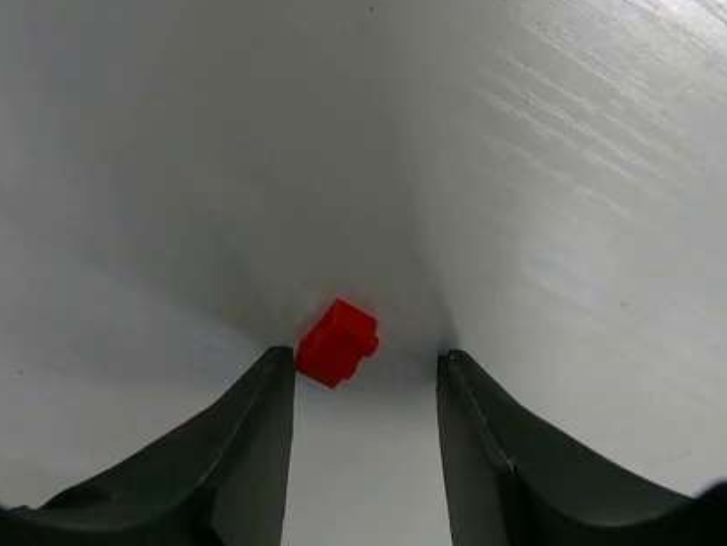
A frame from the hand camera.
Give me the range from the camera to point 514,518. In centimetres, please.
Somewhere near 7.3 centimetres.
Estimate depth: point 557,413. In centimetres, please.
15.6 centimetres or so.
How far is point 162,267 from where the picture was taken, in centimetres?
Close to 13.9 centimetres.
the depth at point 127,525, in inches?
2.1 inches or so.
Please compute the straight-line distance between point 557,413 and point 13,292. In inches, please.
~4.7 inches
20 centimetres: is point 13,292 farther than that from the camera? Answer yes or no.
no
